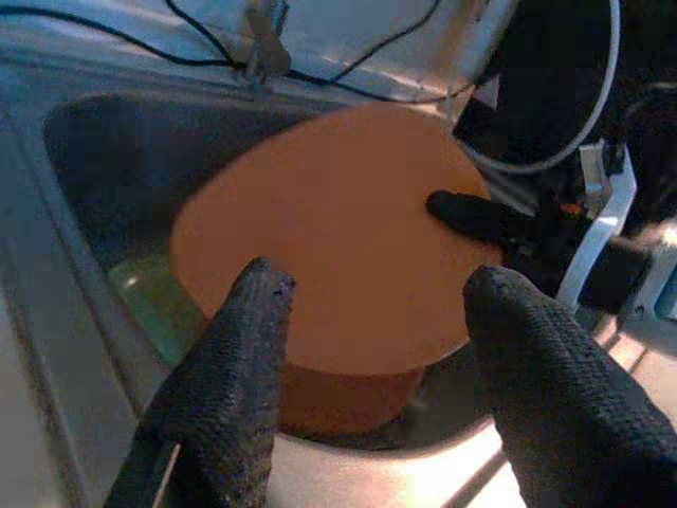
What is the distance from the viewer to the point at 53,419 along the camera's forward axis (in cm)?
14.1

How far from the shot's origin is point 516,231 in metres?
0.272

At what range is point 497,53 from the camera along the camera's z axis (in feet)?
1.923

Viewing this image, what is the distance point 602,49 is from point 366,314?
447 mm

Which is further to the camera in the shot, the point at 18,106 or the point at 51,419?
the point at 18,106

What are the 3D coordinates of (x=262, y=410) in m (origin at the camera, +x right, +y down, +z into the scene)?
(-0.013, 0.024, 0.067)

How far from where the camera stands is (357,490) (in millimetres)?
158

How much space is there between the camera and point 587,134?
515 millimetres

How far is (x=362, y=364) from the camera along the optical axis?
9.32 inches

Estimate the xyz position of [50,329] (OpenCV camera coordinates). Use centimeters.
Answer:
(-11.0, 2.8, 16.2)

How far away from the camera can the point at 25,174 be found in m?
0.224

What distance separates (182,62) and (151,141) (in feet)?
0.358

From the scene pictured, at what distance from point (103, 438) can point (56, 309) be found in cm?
5.9

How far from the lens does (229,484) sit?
0.057 metres

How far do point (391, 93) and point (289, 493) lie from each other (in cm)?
63.7

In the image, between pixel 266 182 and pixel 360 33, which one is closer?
pixel 266 182

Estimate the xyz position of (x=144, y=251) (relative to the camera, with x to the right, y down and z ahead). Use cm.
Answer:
(-19.2, -0.3, 41.7)

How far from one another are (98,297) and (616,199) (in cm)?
27.2

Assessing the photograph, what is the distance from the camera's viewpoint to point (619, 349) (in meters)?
0.340

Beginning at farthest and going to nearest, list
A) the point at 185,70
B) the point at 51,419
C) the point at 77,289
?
the point at 185,70, the point at 77,289, the point at 51,419

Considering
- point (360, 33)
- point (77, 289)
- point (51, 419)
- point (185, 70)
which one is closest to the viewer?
point (51, 419)

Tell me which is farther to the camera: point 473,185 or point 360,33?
point 360,33

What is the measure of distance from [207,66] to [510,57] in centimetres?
38.2
